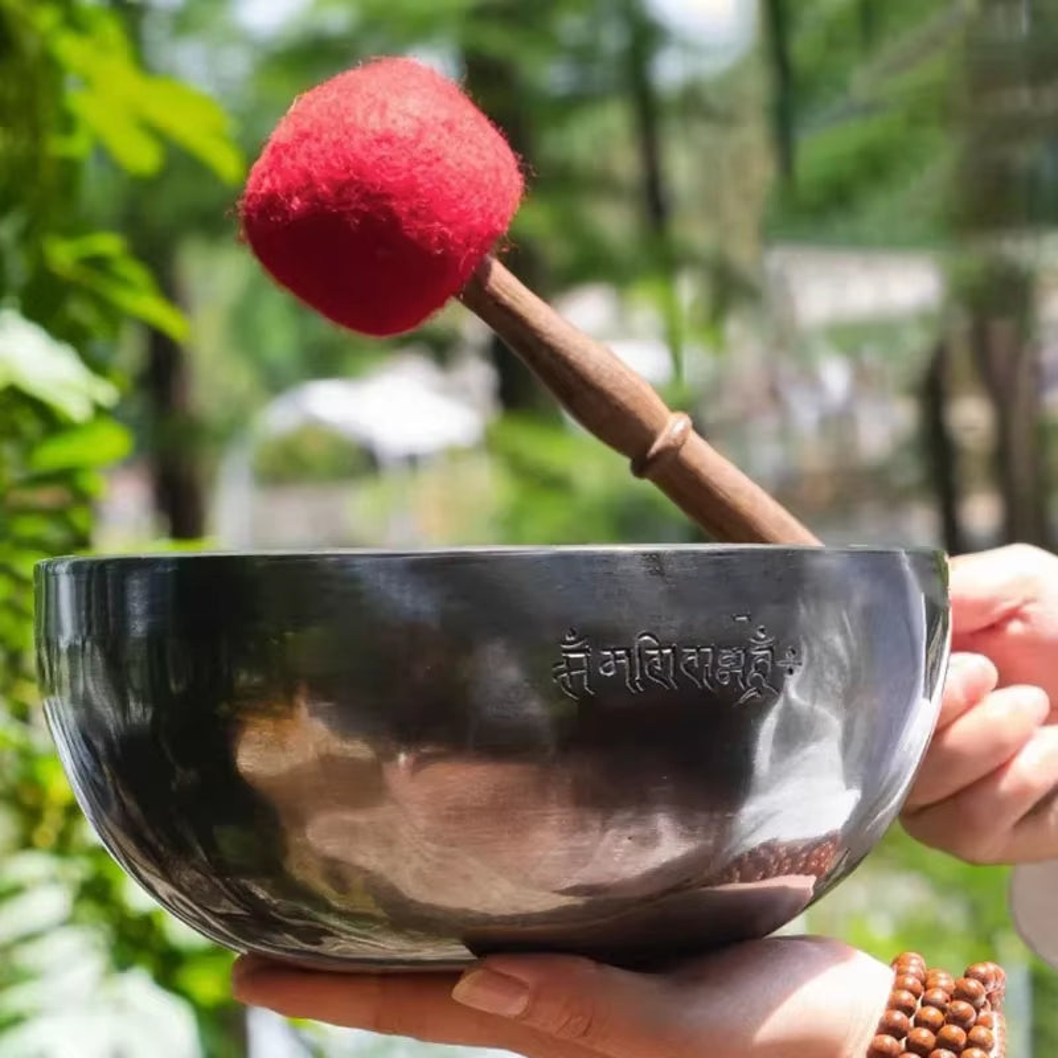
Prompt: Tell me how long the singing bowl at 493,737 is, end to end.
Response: 0.191 m

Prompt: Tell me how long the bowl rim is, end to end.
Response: 0.193 m

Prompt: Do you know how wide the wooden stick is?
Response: 0.018 m

